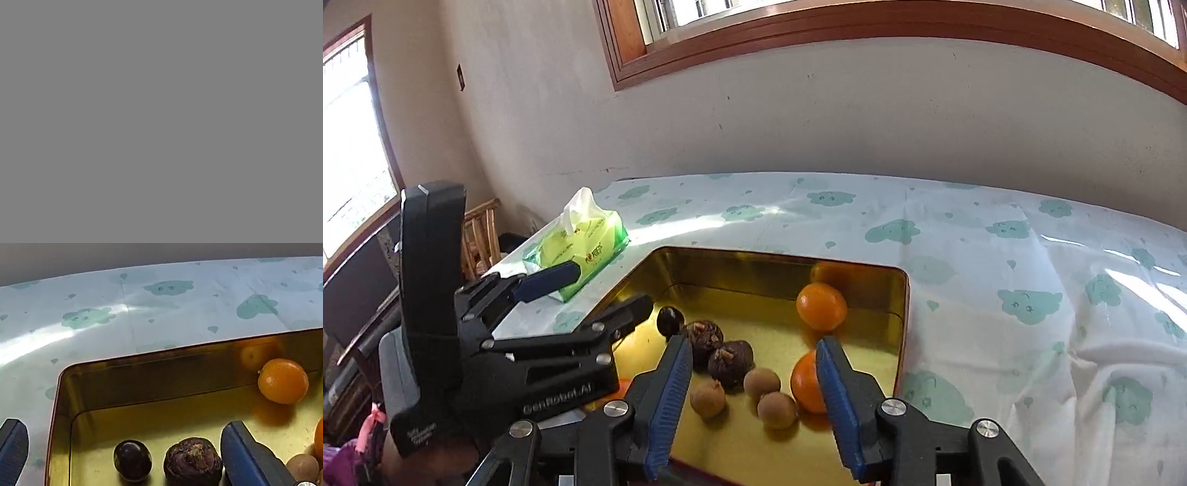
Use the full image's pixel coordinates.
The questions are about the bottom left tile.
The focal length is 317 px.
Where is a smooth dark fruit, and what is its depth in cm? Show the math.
Location: (133, 459)
Edge pixels: (114, 465), (151, 458)
Apparent size = sqrt((151 - 114)**2 + (465 - 458)**2) = 38 px
Actual size ~ 2.3 cm
Distance = focal length * actual size / apparent size = 317 * 2.3 / 38 = 19.2 cm
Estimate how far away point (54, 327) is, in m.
0.366
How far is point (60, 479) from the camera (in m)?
0.170
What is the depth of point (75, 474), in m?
0.199
